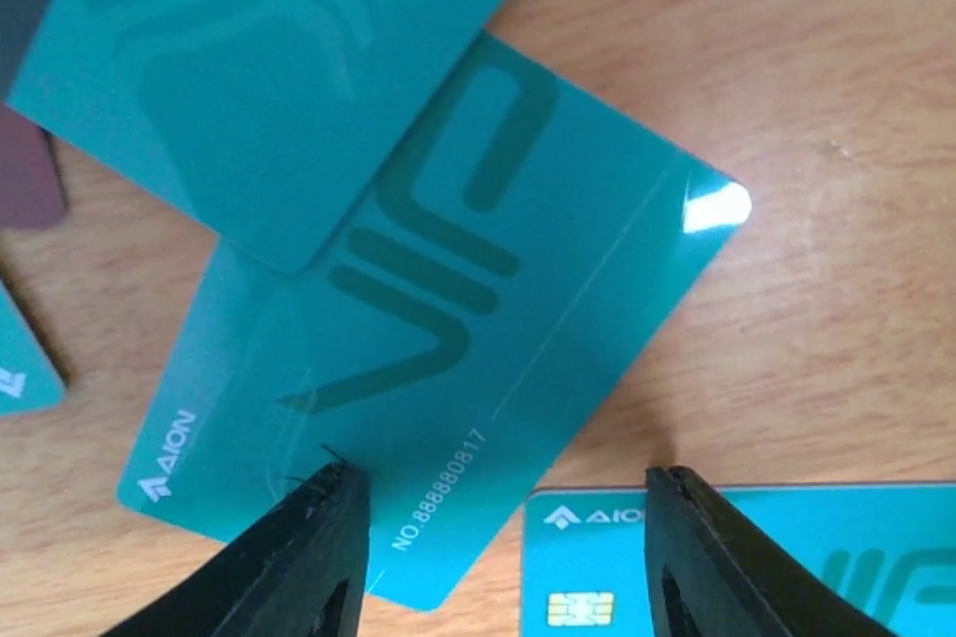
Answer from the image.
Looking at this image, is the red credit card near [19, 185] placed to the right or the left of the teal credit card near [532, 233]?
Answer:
left
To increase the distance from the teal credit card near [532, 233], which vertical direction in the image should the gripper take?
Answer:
down
